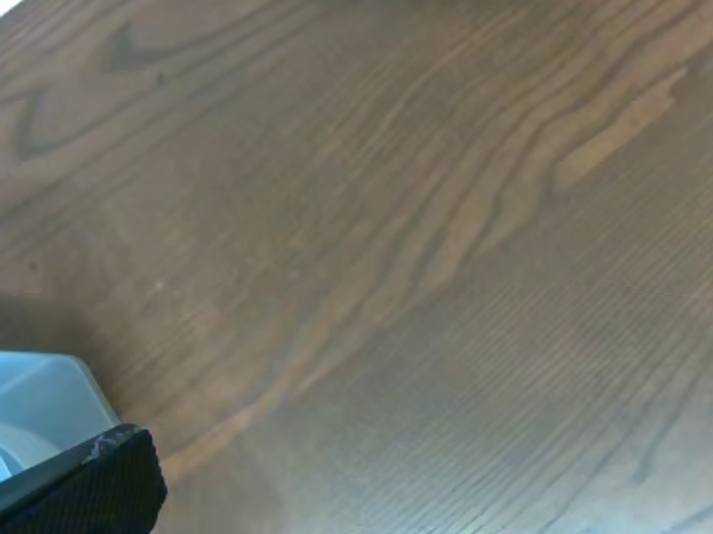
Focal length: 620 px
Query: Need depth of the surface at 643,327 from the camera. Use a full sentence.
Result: In this image, the depth of the surface at 643,327 is roughly 38 cm.
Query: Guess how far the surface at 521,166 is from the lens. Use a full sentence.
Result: From the look of it, the surface at 521,166 is 40 cm from the camera.
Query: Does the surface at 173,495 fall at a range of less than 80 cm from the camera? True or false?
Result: True
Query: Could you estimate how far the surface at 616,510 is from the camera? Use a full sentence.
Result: Looking through the camera, the surface at 616,510 is about 38 cm away.
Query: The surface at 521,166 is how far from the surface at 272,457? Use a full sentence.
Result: The surface at 272,457 and the surface at 521,166 sit about 26 cm from each other.
